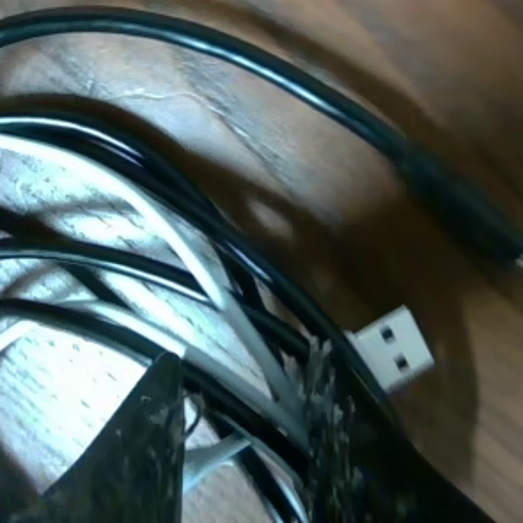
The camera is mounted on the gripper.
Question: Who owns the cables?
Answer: Can't tell from the photo.

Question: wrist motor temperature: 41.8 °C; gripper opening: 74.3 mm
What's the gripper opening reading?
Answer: 74.3 mm

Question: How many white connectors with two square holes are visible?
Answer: Just one.

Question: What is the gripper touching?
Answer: Its dark, worn fingers seem to be around or against the bunch of cables.

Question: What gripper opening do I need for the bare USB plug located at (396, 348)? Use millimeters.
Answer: 11

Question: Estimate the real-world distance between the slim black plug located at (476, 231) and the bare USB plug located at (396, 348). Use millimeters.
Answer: 25

